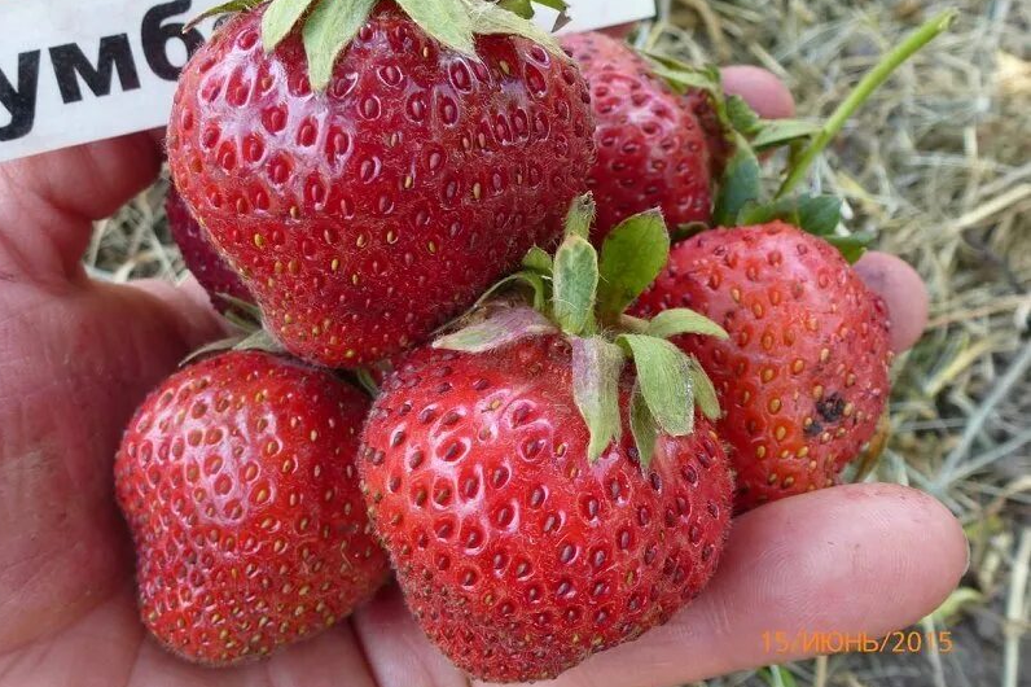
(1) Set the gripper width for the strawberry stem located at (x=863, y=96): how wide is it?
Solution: 2 mm
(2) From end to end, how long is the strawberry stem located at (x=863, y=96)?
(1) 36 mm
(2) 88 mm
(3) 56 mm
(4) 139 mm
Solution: (1)
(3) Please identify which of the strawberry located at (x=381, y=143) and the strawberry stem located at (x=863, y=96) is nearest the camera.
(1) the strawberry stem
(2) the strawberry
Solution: (2)
